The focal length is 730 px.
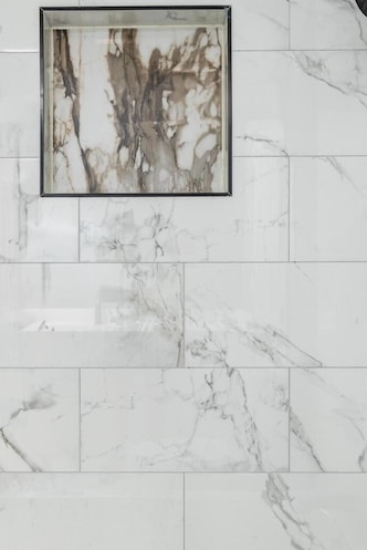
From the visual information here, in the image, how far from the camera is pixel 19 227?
6.83 feet

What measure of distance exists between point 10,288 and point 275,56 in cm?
101

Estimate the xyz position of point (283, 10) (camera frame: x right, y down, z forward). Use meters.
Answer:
(0.29, -0.76, 2.12)

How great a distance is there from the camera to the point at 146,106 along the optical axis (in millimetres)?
2134

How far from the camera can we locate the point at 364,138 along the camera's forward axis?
214 centimetres

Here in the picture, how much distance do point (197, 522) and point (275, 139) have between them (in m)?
1.12

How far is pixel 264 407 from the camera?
2.13 metres

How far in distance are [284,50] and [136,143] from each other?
50 cm

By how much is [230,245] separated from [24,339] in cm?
65

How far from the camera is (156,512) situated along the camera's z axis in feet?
6.93

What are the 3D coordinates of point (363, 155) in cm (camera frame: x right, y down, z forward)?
(51, -34, 214)

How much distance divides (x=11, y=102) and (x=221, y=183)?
651 mm

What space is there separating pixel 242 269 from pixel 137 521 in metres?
0.79

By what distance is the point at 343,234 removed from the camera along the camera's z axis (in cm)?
214

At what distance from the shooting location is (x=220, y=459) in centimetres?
212

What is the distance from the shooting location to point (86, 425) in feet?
6.88

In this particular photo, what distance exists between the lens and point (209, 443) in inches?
83.5

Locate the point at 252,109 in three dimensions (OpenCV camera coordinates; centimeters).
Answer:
(20, -48, 212)
